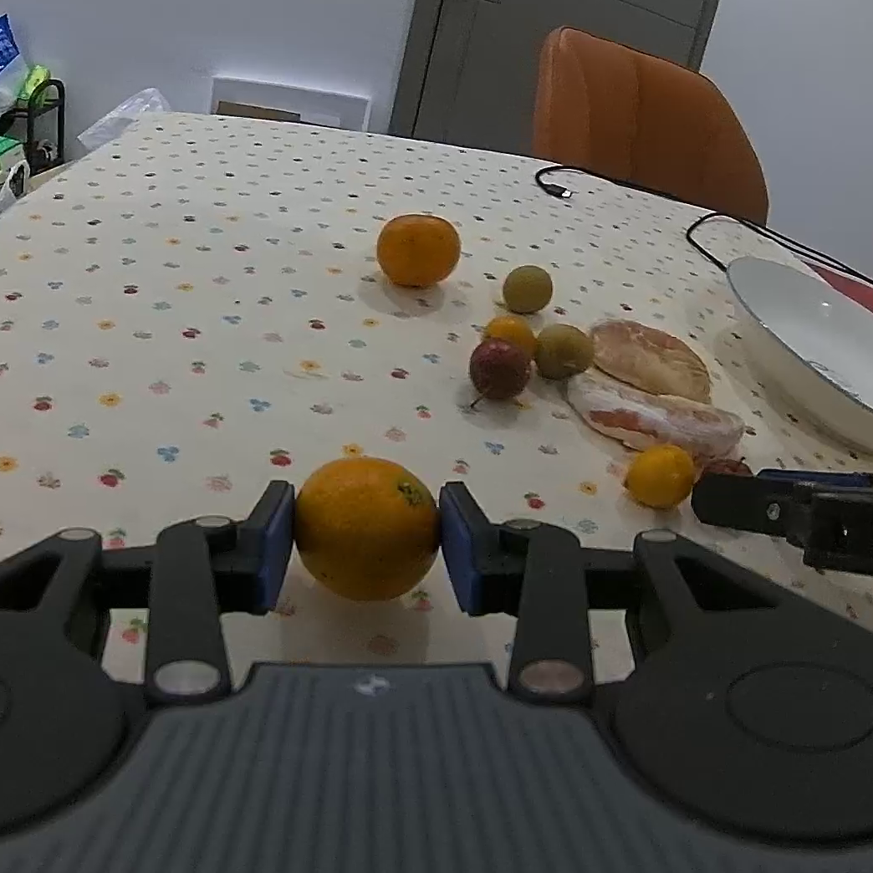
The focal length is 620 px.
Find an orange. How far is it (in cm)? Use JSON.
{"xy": [365, 520], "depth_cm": 13.5}
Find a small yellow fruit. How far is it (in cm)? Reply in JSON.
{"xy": [662, 475], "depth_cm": 21.0}
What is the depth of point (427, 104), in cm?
170.3
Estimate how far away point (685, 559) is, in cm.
8.6
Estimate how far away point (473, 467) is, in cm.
22.0
